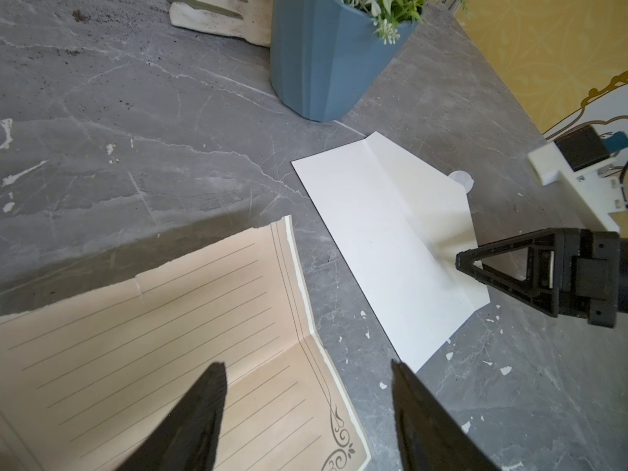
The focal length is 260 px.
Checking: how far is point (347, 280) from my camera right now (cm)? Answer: Close to 25.0 centimetres.
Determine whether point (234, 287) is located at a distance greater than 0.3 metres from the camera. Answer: Nope.
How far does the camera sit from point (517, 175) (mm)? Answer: I'd estimate 426 millimetres.
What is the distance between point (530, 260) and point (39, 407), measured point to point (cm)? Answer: Somewhere around 33.9 centimetres.
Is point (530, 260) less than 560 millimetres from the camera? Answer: Yep.
